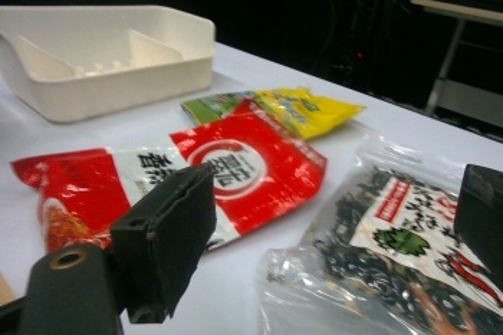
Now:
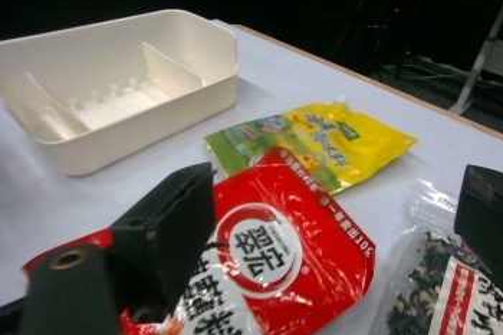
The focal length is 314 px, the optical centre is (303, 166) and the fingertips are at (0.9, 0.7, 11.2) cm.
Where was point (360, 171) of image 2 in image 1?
[318, 128]
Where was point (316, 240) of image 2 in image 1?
[279, 162]
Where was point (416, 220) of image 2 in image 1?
[365, 159]
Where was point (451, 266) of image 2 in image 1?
[392, 181]
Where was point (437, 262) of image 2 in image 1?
[381, 179]
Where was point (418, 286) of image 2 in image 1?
[364, 190]
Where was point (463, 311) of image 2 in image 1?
[399, 201]
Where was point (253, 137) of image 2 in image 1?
[226, 101]
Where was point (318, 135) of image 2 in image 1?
[283, 103]
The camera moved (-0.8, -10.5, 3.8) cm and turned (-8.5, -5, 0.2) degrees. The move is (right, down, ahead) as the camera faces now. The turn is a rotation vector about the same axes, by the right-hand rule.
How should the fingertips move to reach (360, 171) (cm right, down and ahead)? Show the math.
In image 1: (318, 128)
Lens distortion: small
Without the rotation = (318, 128) rotated by (8.5, 5, -0.2) degrees = (346, 79)
Parallax in y = 79 - 171 = -92 px
Pixels from centre = 79 - 166 = -87 px
Depth = (focal length * move down - pixels from centre * move ahead) / parallax = (314 * (-10.5) - (-87) * 3.8) / (-92) = (-3297 - (-330.6)) / (-92) = -2966.4 / (-92) = 32.2 cm
Right of the camera = (x - centre x) * depth / focal length = (360 - 303) * 32.2 / 314 = 5.8 cm
Down from the camera = (y - centre y) * depth / focal length = (171 - 166) * 32.2 / 314 = 0.5 cm
Offset = (right, down, depth) - fingertips = (5.8, 0.5, 32.2) - (0.9, 0.7, 11.2) = (4.9, -0.2, 21.0) cm
Is that point where the fingertips would close? no
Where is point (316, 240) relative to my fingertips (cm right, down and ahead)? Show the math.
In image 1: (279, 162)
Lens distortion: small
Without the rotation = (279, 162) rotated by (8.5, 5, -0.2) degrees = (306, 115)
Parallax in y = 115 - 240 = -125 px
Pixels from centre = 115 - 166 = -51 px
Depth = (focal length * move down - pixels from centre * move ahead) / parallax = (314 * (-10.5) - (-51) * 3.8) / (-125) = (-3297 - (-193.8)) / (-125) = -3103.2 / (-125) = 24.8 cm
Right of the camera = (x - centre x) * depth / focal length = (316 - 303) * 24.8 / 314 = 1.0 cm
Down from the camera = (y - centre y) * depth / focal length = (240 - 166) * 24.8 / 314 = 5.8 cm
Offset = (right, down, depth) - fingertips = (1.0, 5.8, 24.8) - (0.9, 0.7, 11.2) = (0.1, 5.1, 13.6) cm
Is that point where the fingertips would close? no
